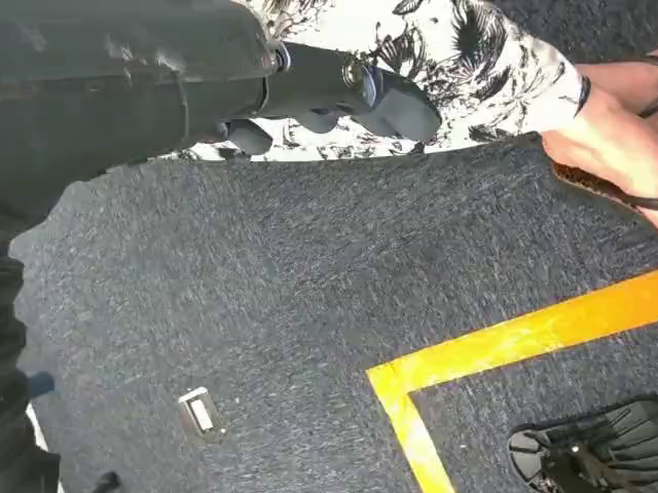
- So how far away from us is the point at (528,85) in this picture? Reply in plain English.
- Approximately 13.3in.
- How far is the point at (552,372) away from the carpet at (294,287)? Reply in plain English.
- Around 12.2in, point to point.
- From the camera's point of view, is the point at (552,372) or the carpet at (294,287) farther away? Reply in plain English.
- The carpet at (294,287) is farther.
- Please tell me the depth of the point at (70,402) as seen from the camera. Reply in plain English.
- 30.8in from the camera.
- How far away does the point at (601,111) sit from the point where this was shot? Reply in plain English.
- It's 13.5in away.
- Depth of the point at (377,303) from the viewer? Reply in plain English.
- I'd estimate 20.9in.
